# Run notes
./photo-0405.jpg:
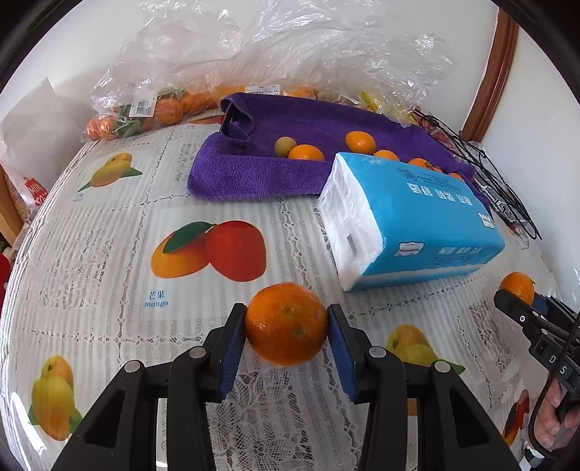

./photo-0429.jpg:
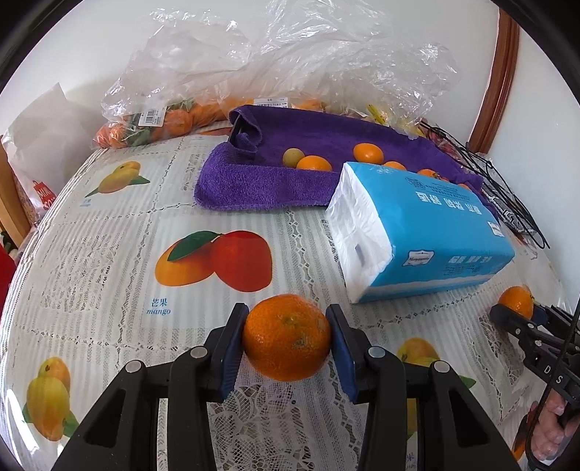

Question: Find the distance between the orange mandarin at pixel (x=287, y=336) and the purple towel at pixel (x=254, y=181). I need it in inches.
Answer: 4.6

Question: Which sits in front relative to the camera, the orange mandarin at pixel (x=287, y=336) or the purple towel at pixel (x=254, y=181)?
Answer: orange mandarin

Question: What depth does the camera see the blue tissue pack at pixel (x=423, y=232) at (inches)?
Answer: 4.2

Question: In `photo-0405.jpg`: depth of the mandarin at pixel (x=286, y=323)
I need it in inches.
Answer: 3.6

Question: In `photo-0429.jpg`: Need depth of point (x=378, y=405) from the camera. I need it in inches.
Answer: 1.9

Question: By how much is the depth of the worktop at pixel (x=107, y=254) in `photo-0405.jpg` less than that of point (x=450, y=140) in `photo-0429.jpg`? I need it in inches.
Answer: 9.6

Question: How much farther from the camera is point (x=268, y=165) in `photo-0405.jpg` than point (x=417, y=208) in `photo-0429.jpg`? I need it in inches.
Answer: 1.8

